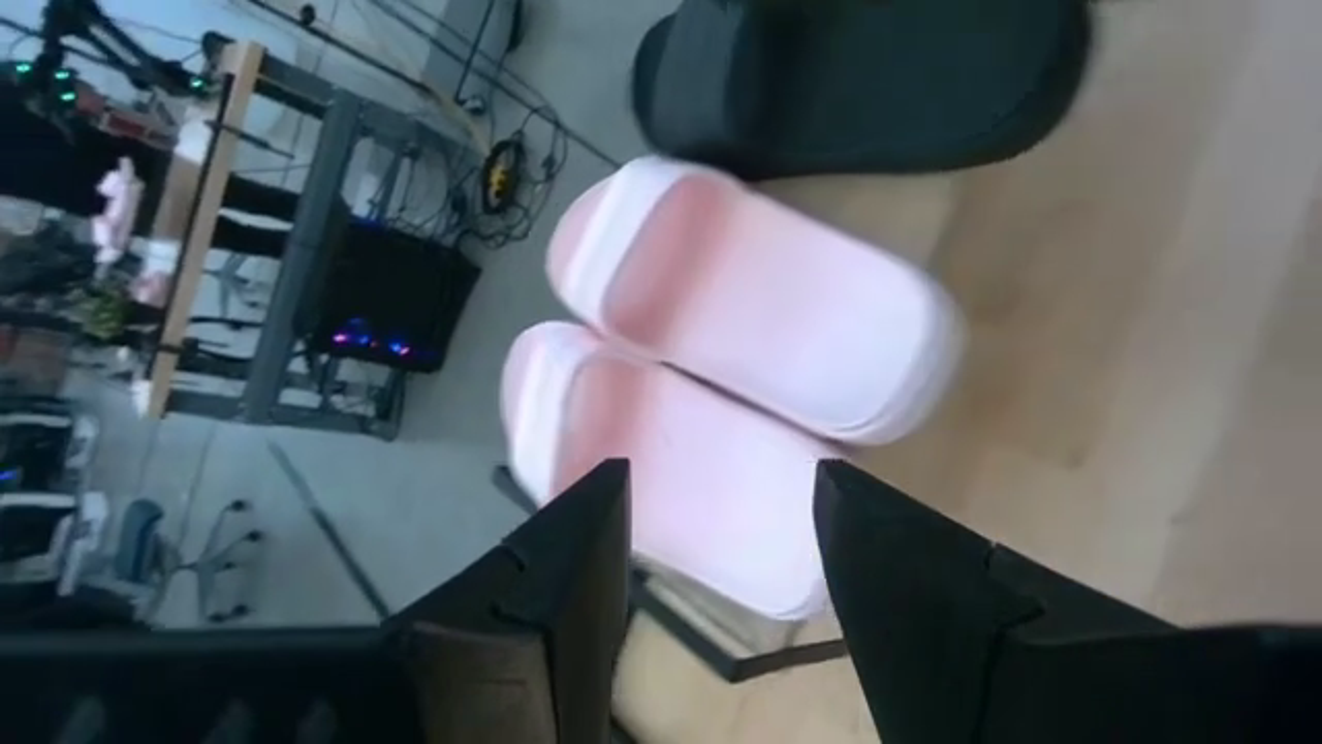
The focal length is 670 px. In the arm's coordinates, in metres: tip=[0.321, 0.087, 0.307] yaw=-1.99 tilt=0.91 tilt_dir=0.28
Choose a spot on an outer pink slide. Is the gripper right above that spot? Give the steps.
Outer pink slide: at (717, 282)
Where the gripper would land: (1082, 551)
Gap right in the picture ≈ -0.104 m
Gap up in the picture ≈ 0.122 m
Picture right, in the arm's axes = (cos(yaw), sin(yaw)) = (cos(-1.99), sin(-1.99)) = (-0.407, -0.913)
Picture up, in the arm's axes = (-sin(yaw), cos(yaw)) = (0.913, -0.407)
Move = gap right * picture right + gap up * picture up = -0.104 * (-0.407, -0.913) + 0.122 * (0.913, -0.407) = (0.154, 0.045) m
Target = tip + move = (0.321, 0.087) + (0.154, 0.045) = (0.475, 0.132) m
Distance to move = sqrt(0.154^2 + 0.045^2) = 0.160 m
Lined up (within 0.02 m)? 0.160 >= 0.02, so no
